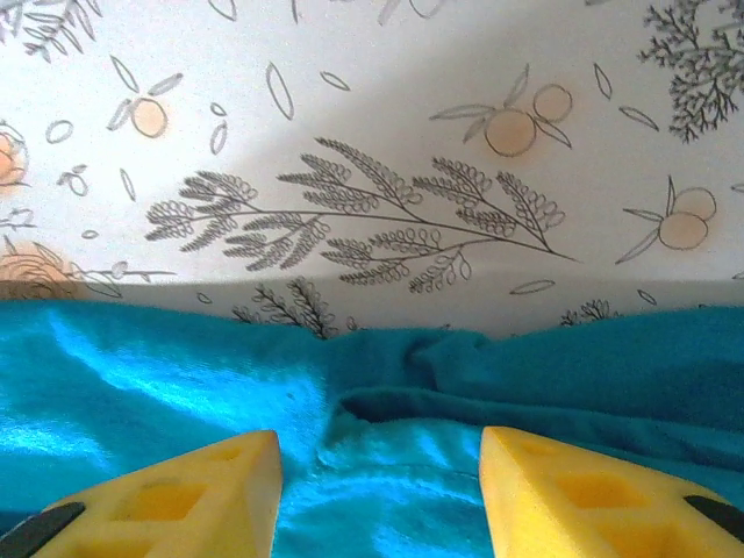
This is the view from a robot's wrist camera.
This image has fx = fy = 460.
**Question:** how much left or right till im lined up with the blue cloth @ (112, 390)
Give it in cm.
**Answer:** About 7.6 cm left, I think.

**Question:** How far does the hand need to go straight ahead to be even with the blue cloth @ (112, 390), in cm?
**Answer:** Around 3.5 cm to go.

